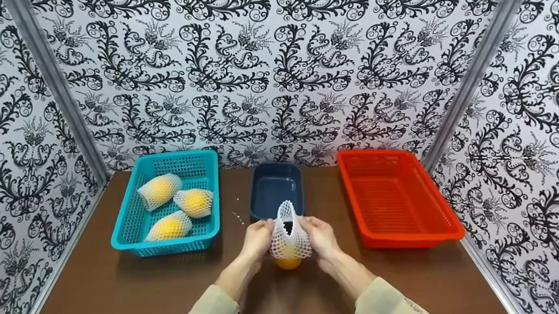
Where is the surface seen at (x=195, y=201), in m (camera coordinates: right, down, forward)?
(-0.246, 0.131, 0.804)

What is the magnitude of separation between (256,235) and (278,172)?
1.199 ft

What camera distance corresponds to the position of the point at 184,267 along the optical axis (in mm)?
758

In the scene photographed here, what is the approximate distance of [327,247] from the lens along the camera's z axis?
2.020 feet

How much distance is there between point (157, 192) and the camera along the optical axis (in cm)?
85.5

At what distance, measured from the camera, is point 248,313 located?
67.6 cm

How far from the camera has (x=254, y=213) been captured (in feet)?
2.761

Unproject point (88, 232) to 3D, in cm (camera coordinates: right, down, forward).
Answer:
(-55.8, 22.0, 79.3)

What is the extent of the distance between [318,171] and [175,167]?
49.3cm

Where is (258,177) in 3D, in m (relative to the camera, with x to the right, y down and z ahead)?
(-0.073, 0.070, 0.948)

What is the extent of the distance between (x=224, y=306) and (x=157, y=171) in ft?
1.889

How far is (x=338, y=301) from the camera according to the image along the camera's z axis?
0.687 m

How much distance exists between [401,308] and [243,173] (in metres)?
0.627

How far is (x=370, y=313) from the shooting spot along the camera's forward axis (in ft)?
1.729

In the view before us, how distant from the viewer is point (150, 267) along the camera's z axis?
0.742m

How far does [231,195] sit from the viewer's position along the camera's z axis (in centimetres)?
93.4

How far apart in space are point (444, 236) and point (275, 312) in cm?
45.9
